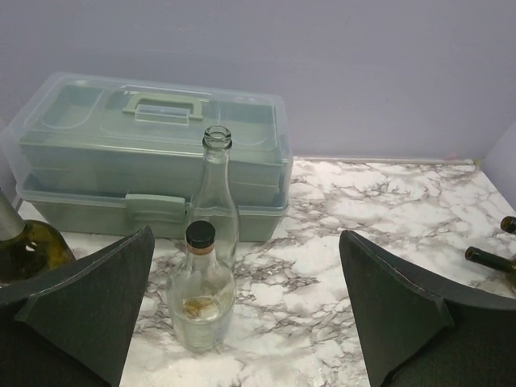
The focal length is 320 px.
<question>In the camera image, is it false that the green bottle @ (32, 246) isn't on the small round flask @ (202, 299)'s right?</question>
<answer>no</answer>
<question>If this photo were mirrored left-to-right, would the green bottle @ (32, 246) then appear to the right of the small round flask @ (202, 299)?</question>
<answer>yes</answer>
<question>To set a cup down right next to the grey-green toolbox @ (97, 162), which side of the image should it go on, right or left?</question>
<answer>left</answer>
